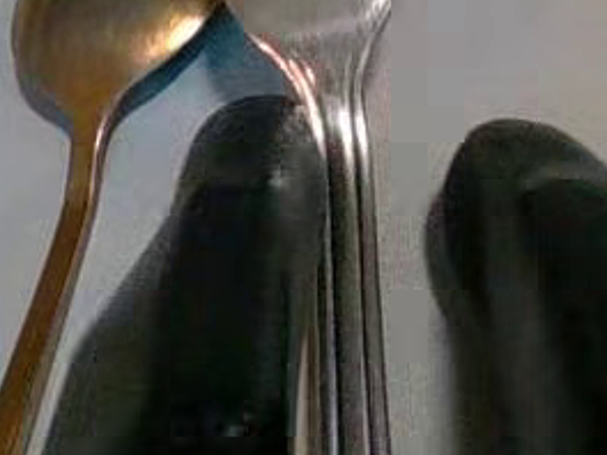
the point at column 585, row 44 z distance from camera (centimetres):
11.7
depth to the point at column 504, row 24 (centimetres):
12.1
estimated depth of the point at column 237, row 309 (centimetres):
7.0
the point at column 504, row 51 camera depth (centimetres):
11.9
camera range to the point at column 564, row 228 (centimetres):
7.5
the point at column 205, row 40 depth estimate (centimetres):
13.1
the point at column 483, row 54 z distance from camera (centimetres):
12.0
